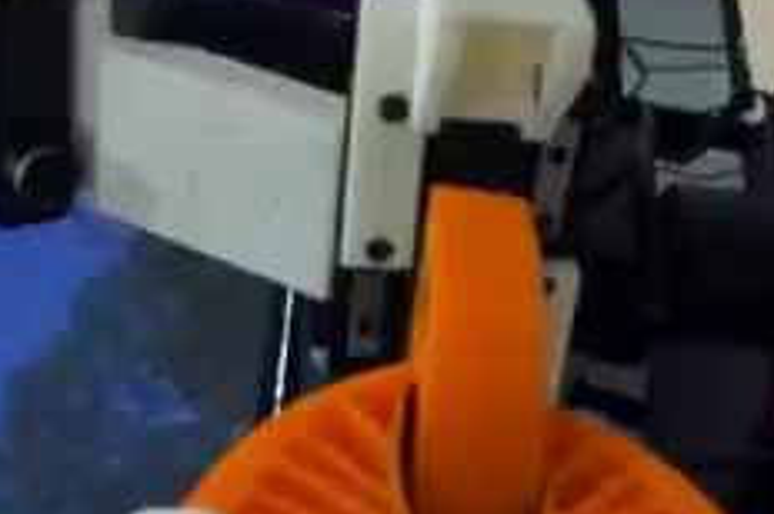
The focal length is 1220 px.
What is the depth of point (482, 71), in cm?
27.2
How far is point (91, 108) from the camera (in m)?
0.37
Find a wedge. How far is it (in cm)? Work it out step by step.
Position in the image: (482, 362)
Edge pixels: (408, 430), (548, 430)
Span in pixels = 548 - 408 = 140 px
Physical span ≈ 2.0 cm
Depth = focal length · physical span / span in pixels = 1220 · 2.0 / 140 = 17.4 cm
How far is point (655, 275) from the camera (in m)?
0.46
